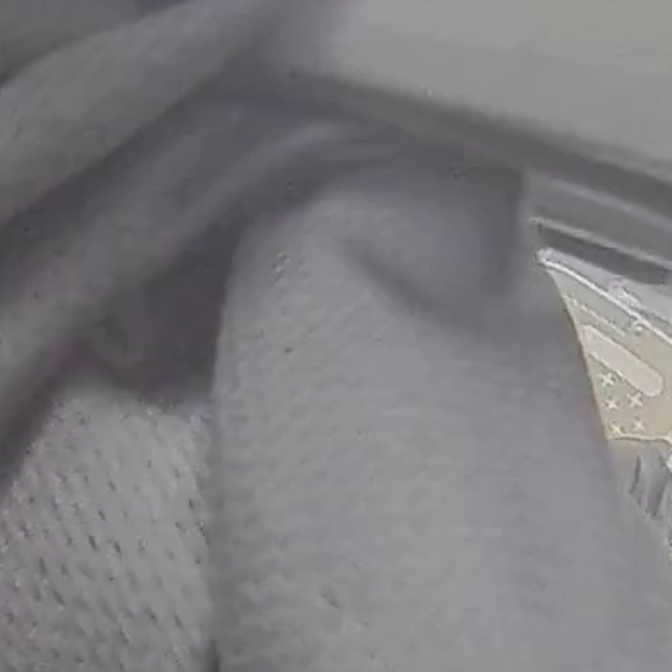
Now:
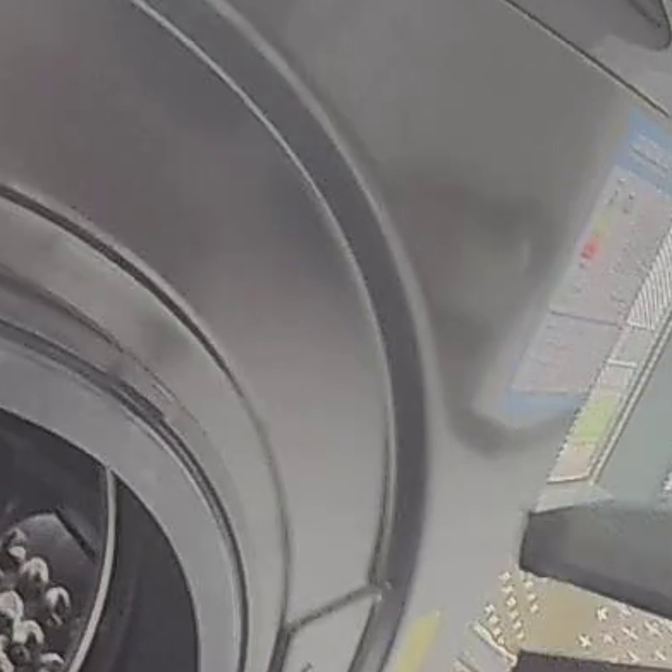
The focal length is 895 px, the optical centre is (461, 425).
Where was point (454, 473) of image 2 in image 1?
hidden
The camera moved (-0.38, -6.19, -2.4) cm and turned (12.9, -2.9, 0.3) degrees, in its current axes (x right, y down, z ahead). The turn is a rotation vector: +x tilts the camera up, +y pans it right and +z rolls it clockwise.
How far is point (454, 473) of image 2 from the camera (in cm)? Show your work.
Same point in image 1: hidden, so can't triangulate
Estimated depth ≈ 31.7 cm
